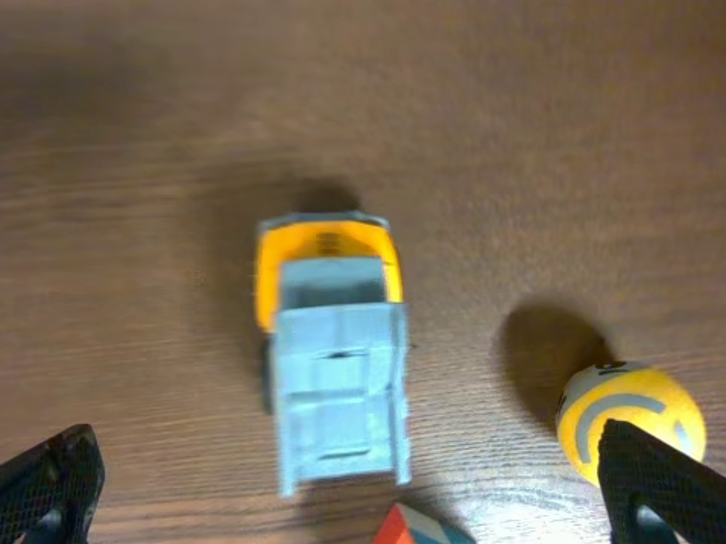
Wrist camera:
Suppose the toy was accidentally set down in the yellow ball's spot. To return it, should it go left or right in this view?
Left.
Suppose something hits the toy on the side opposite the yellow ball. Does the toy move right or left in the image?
Right.
